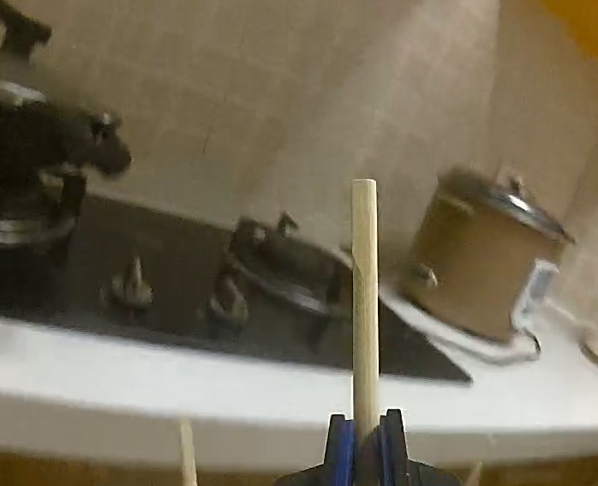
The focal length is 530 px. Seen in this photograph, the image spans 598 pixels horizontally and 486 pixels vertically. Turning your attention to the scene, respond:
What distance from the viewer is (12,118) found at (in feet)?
1.29

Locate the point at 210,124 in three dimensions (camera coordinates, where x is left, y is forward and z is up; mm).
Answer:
(154, 883, 203)

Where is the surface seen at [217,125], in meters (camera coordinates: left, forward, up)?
(0.143, 0.889, 0.203)

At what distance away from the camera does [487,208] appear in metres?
0.79

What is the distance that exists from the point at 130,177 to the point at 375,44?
19.85 inches

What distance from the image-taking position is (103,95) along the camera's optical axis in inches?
31.23

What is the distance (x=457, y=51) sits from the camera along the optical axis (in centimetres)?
100.9

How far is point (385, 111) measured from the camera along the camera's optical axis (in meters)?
1.00

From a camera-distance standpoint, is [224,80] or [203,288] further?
[224,80]

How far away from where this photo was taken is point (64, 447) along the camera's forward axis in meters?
0.32

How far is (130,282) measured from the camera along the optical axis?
17.88 inches

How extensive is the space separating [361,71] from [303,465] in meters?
0.75

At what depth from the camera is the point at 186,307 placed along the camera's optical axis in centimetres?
50.8

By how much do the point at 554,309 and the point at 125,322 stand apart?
1.17 metres

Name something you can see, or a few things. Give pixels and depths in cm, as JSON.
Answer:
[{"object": "wooden chopstick", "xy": [366, 333], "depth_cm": 12.9}]

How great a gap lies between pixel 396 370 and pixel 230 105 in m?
0.55

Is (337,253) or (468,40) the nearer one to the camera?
(337,253)

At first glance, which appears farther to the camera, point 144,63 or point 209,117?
point 209,117
